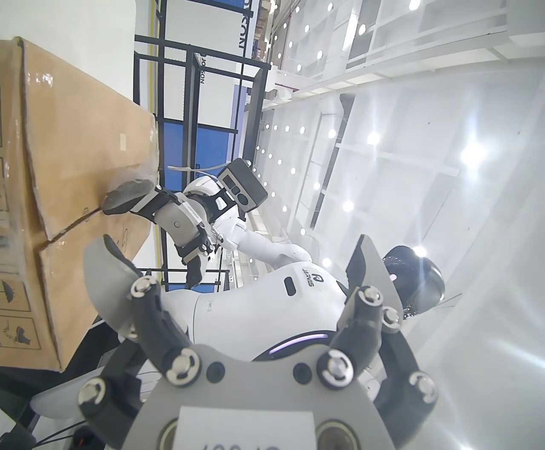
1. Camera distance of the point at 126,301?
Approx. 7.9 cm
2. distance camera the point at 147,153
Approx. 33.6 cm
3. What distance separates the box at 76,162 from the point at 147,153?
Approx. 20.1 cm
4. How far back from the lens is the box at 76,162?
Approx. 15.4 cm
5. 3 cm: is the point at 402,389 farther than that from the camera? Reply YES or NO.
YES
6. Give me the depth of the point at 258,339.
Approx. 49.3 cm
